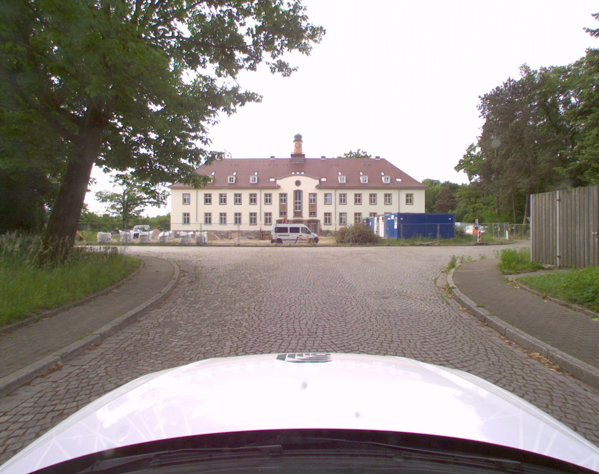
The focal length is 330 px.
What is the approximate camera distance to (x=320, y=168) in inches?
2736

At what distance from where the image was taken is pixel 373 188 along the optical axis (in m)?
65.0

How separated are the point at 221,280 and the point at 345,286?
383 centimetres

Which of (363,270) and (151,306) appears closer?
(151,306)

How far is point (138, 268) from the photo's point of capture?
458 inches

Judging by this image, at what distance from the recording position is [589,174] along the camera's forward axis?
738 inches

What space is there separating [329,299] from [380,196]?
60621 mm

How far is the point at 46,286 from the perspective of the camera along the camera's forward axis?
667 cm

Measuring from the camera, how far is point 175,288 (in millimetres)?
8926

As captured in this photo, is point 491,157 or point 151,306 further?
point 491,157

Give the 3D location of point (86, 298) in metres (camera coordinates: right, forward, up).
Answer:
(-4.45, 6.96, -1.26)

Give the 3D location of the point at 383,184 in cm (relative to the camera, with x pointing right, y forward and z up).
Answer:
(1649, 6510, 1031)

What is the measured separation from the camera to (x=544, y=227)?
37.7 feet

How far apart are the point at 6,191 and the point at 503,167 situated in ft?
185

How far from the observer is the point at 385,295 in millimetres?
7601

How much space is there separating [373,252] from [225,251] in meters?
9.76

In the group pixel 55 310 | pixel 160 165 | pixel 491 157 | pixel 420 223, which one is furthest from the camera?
pixel 491 157

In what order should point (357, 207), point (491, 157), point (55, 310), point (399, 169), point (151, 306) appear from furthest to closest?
point (399, 169) → point (357, 207) → point (491, 157) → point (151, 306) → point (55, 310)

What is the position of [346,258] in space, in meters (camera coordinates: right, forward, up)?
(2.34, 16.55, -1.05)

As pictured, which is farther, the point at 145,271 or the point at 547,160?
the point at 547,160

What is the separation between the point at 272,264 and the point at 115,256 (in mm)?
5954

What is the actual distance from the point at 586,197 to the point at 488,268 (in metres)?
3.57

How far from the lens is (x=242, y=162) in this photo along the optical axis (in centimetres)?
7100
